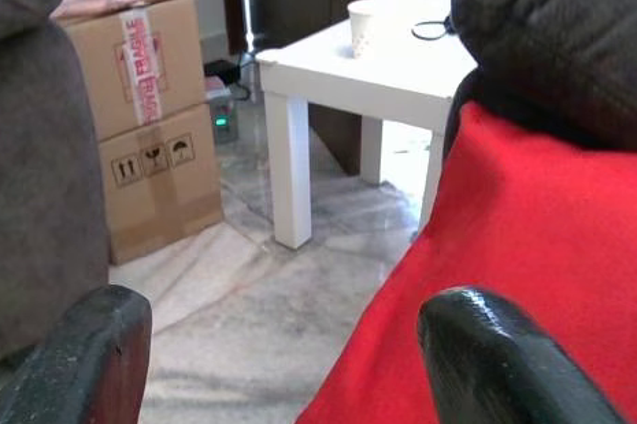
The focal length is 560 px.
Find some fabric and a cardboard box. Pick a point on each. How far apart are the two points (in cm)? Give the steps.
Fabric: pixel (560, 227), depth ≈ 26.4 cm
Cardboard box: pixel (162, 183), depth ≈ 95.8 cm
Difference across the image ≈ 32.5 cm
Depth difference = 95.8 - 26.4 = 69.4 cm
Distance = √(difference across the image² + depth difference²) = √(32.5² + 69.4²) = 76.6 cm
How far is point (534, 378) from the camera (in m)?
0.068
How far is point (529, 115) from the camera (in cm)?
32.2
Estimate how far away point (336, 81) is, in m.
0.740
